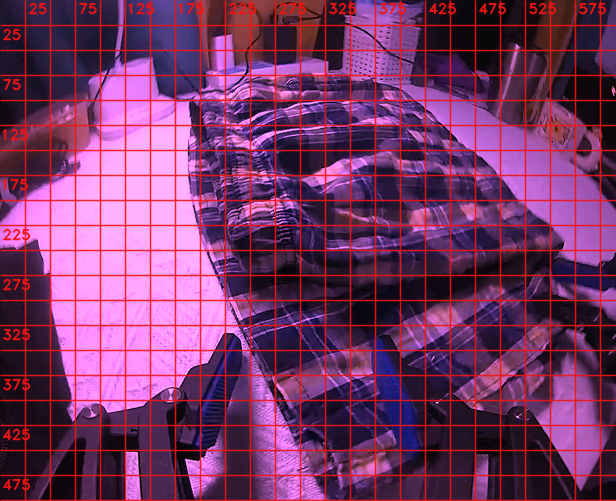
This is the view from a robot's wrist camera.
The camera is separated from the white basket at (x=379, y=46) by 34 cm.
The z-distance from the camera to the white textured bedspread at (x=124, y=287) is 13 cm.
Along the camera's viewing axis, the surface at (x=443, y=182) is 17 cm out.
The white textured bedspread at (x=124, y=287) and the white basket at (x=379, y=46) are 44 cm apart.
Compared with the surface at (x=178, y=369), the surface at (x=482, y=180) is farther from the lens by 9 cm.
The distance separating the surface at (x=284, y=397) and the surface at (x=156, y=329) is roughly 7 cm.
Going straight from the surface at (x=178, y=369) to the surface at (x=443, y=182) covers 19 cm.
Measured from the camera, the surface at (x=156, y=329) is 12 cm away.
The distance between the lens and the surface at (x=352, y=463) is 8 cm.
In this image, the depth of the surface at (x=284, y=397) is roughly 9 cm.
